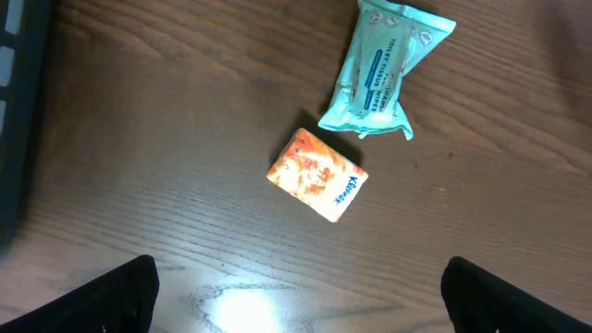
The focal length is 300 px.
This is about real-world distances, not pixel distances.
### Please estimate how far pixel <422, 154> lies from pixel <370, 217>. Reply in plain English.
About 8.2 centimeters, straight-line.

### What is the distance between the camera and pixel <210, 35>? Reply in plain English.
Depth: 26.6 centimeters.

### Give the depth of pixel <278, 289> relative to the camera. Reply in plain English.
29.5 centimeters.

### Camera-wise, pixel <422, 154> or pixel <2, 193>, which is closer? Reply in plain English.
Should be pixel <2, 193>.

